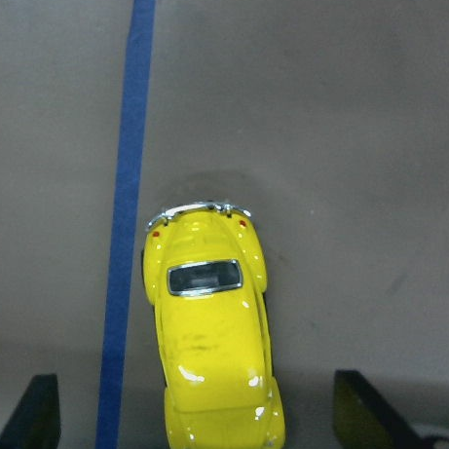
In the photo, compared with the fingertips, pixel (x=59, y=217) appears higher.
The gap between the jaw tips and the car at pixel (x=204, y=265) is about 4.2 centimetres.
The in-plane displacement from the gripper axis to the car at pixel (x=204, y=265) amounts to 0.4 centimetres right and 4.2 centimetres up.
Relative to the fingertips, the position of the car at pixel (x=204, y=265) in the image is higher.
